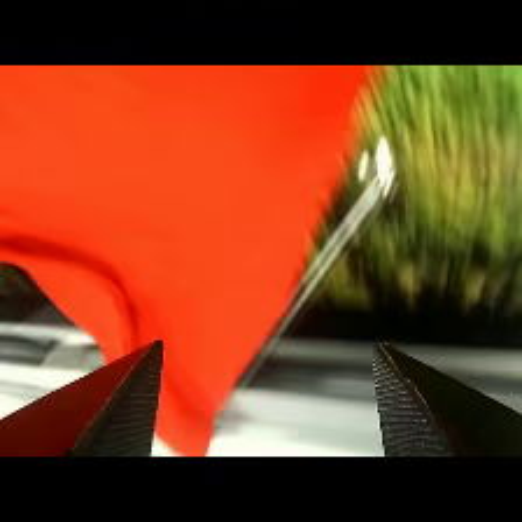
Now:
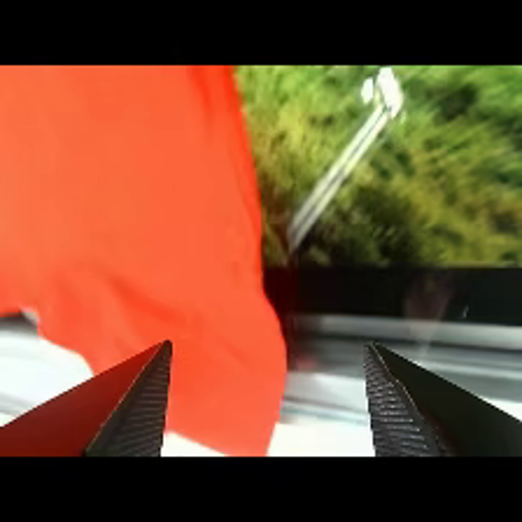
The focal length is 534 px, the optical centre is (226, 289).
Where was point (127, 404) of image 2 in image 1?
on the gripper
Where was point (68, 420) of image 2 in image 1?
on the gripper
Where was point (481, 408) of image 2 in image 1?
on the gripper
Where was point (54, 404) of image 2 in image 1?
on the gripper
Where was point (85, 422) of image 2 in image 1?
on the gripper
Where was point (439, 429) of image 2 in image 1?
on the gripper
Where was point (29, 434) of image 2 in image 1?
on the gripper
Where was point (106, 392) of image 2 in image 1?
on the gripper
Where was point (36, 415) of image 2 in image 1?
on the gripper
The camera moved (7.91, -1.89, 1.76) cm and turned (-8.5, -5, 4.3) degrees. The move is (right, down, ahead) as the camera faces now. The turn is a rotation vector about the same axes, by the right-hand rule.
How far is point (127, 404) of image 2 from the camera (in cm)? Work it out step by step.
Same point in image 1: it moves with the camera, so can't triangulate
Depth ≈ 13.3 cm
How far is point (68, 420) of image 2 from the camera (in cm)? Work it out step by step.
Same point in image 1: it moves with the camera, so can't triangulate
Depth ≈ 11.9 cm
